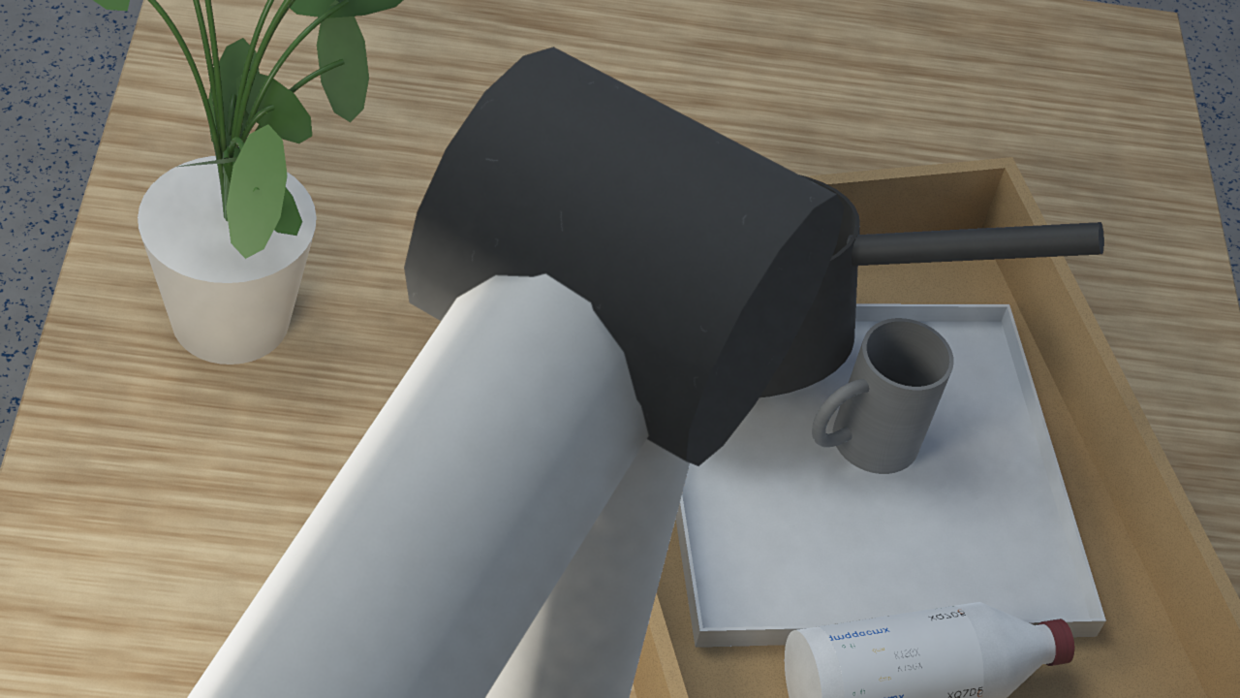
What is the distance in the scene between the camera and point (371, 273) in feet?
4.96

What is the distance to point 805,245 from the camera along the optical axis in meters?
0.65

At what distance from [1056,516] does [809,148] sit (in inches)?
15.66

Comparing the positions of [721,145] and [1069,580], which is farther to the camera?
[1069,580]

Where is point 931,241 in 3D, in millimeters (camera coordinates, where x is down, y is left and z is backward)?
(-73, -212, -1350)

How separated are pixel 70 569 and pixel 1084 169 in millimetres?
900

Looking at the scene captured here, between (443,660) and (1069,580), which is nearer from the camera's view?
(443,660)

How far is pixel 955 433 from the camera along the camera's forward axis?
1.48 meters

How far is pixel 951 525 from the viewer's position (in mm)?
1422

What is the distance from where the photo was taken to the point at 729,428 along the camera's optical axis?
2.254 feet

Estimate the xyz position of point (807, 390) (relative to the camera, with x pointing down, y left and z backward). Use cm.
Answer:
(3.1, -14.0, -148.6)

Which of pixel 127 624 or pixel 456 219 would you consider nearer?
pixel 456 219

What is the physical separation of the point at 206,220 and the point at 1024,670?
63.2 centimetres

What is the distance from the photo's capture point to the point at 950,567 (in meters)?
1.40

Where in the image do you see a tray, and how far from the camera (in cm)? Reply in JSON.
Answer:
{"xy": [890, 534], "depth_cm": 141.0}

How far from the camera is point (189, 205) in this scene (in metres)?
1.38

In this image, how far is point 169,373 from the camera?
1.43m

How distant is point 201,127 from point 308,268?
0.17 meters
